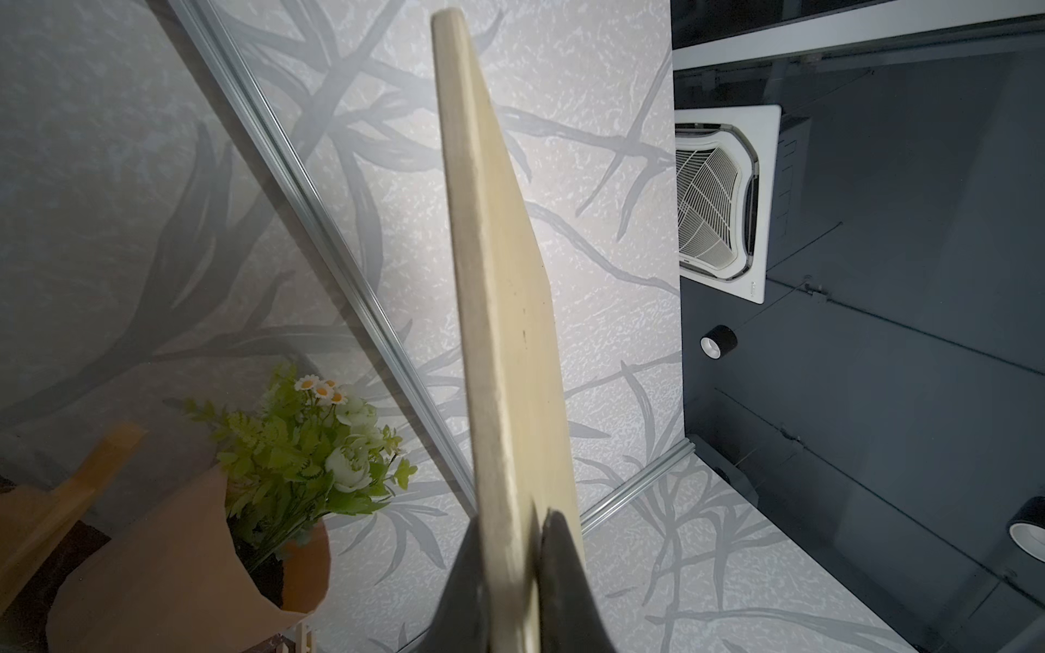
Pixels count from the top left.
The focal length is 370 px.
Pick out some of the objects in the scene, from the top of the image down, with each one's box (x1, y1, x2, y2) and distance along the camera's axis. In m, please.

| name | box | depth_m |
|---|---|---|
| artificial flower bouquet | [185, 367, 417, 572] | 0.376 |
| brown paper bag | [46, 467, 330, 653] | 0.342 |

